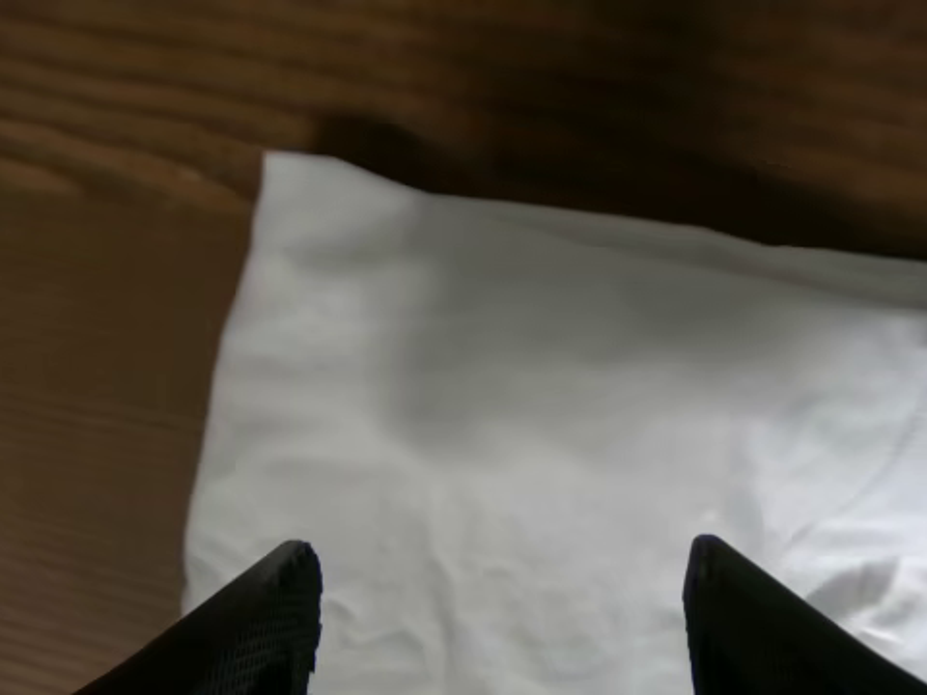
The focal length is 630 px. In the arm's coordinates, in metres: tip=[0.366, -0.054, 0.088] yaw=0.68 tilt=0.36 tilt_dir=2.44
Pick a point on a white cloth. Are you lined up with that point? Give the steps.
White cloth: at (535, 389)
Spot straight below the gripper: (501, 461)
Gap right in the image: about 0.009 m
Gap up in the image: about 0.019 m
Image right, in the arm's axes = (cos(yaw), sin(yaw)) = (cos(0.68), sin(0.68)) = (0.778, 0.629)
Image up, in the arm's axes = (-sin(yaw), cos(yaw)) = (-0.629, 0.778)
Move = gap right * image right + gap up * image up = 0.009 * (0.778, 0.629) + 0.019 * (-0.629, 0.778) = (-0.005, 0.020) m
New position = tip + move = (0.366, -0.054) + (-0.005, 0.020) = (0.361, -0.034) m
Distance to move = sqrt((-0.005)^2 + 0.020^2) = 0.021 m
Lined up (within 0.02 m)? 0.021 >= 0.02, so no
